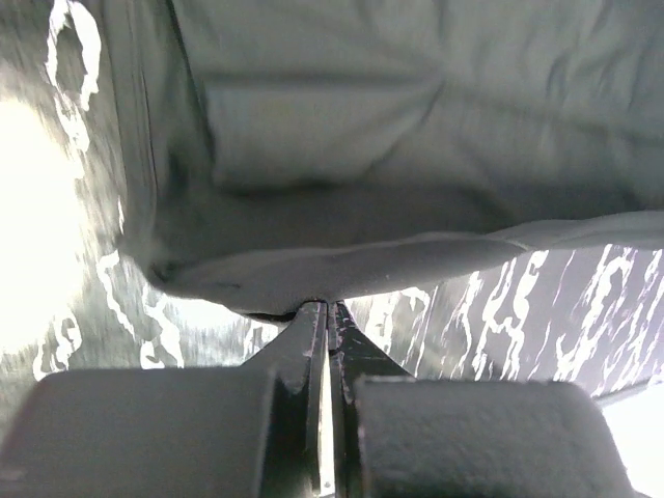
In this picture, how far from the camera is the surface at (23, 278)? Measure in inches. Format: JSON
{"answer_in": 8.2}

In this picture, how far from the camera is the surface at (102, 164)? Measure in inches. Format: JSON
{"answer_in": 8.0}

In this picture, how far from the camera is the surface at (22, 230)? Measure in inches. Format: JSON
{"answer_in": 7.9}

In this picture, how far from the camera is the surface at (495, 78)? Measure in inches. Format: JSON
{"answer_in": 11.4}

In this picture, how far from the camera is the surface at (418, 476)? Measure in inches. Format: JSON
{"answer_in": 1.2}

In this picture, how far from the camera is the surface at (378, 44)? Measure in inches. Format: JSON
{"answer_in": 9.6}

